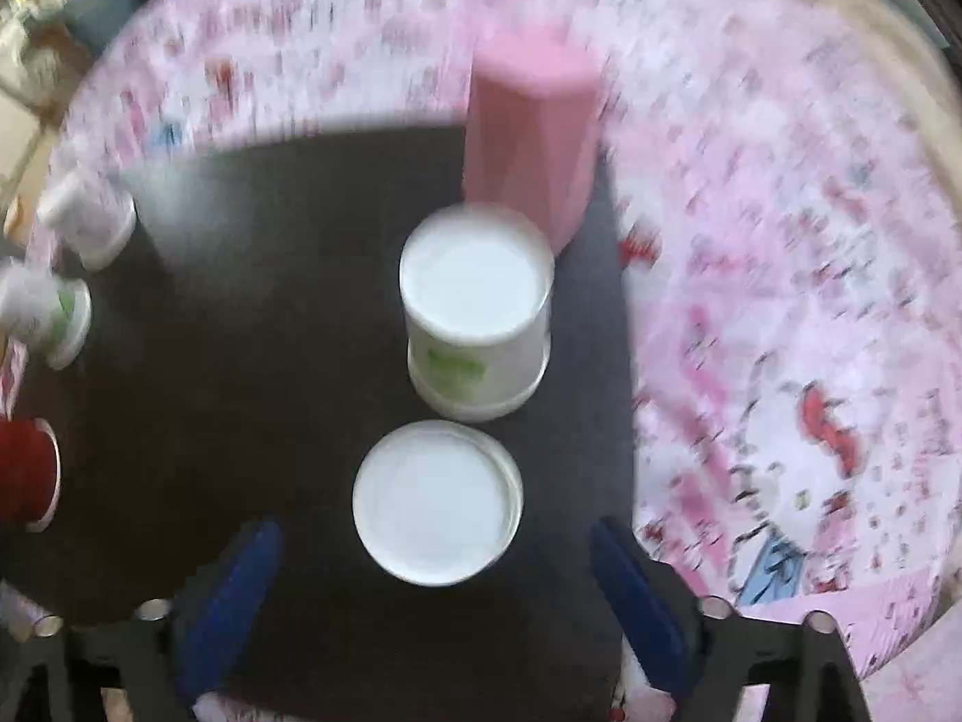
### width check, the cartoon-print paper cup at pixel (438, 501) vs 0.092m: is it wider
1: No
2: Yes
1

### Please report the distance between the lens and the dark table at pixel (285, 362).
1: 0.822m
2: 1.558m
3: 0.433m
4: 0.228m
4

